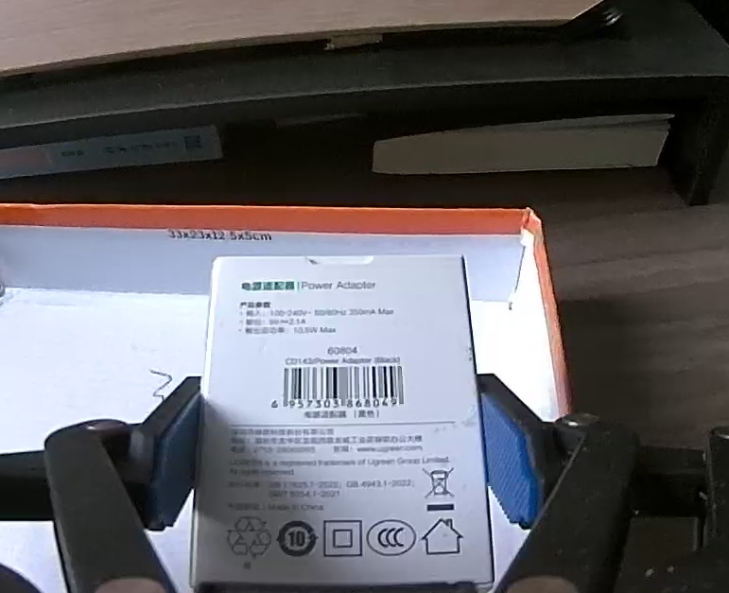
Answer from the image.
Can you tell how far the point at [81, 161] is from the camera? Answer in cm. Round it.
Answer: 33
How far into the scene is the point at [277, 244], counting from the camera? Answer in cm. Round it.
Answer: 26
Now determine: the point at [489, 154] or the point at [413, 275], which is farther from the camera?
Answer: point at [489, 154]
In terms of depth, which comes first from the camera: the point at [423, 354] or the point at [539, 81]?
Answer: point at [423, 354]
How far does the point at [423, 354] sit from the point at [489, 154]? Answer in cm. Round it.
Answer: 19
